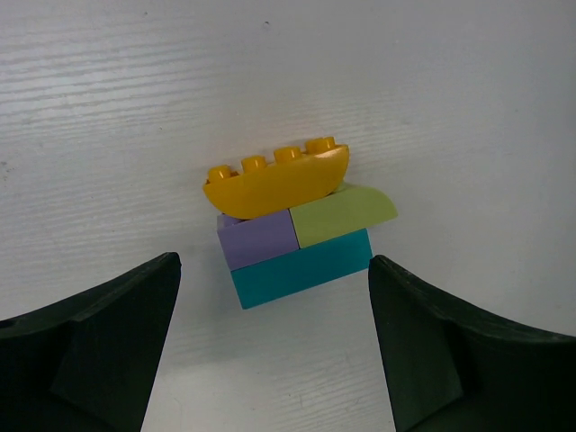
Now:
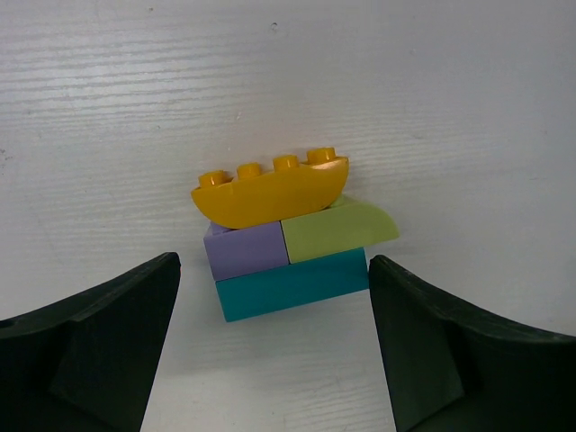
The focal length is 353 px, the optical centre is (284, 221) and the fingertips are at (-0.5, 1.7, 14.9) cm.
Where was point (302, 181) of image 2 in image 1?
[307, 170]
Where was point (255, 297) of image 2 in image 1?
[269, 283]
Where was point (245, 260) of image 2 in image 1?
[258, 248]
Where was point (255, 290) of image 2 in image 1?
[268, 276]
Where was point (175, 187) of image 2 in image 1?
[182, 186]
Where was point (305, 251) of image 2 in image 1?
[313, 236]
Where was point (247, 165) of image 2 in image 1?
[252, 158]
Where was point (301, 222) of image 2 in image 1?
[308, 209]
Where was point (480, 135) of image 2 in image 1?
[459, 117]
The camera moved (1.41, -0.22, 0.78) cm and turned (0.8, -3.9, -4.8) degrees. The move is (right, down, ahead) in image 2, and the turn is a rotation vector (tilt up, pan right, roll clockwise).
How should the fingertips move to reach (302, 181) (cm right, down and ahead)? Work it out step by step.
In image 1: (307, 170)
Lens distortion: small
Without the rotation = (307, 170) rotated by (-0.8, 3.9, 4.8) degrees = (335, 178)
Shift in x = 335 - 302 = 33 px
Pixels from centre = 335 - 284 = 51 px
Depth = (focal length * move right - pixels from centre * move ahead) / shift = (353 * 1.41 - 51 * 0.78) / 33 = (497.73 - 39.78) / 33 = 457.95 / 33 = 13.9 cm
Right of the camera = (x - centre x) * depth / focal length = (302 - 284) * 13.9 / 353 = 0.7 cm
Down from the camera = (y - centre y) * depth / focal length = (181 - 221) * 13.9 / 353 = -1.6 cm
Offset = (right, down, depth) - fingertips = (0.7, -1.6, 13.9) - (-0.5, 1.7, 14.9) = (1.2, -3.3, -1.0) cm
Is that point where the fingertips would close? no
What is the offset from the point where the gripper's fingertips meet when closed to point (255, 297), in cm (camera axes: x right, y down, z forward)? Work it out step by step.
In image 1: (269, 283)
Lens distortion: small
Without the rotation = (269, 283) rotated by (-0.8, 3.9, 4.8) degrees = (288, 288)
Shift in x = 288 - 255 = 33 px
Pixels from centre = 288 - 284 = 4 px
Depth = (focal length * move right - pixels from centre * move ahead) / shift = (353 * 1.41 - 4 * 0.78) / 33 = (497.73 - 3.12) / 33 = 494.61 / 33 = 15.0 cm
Right of the camera = (x - centre x) * depth / focal length = (255 - 284) * 15.0 / 353 = -1.2 cm
Down from the camera = (y - centre y) * depth / focal length = (297 - 221) * 15.0 / 353 = 3.2 cm
Offset = (right, down, depth) - fingertips = (-1.2, 3.2, 15.0) - (-0.5, 1.7, 14.9) = (-0.7, 1.5, 0.1) cm
Is that point where the fingertips would close? maybe
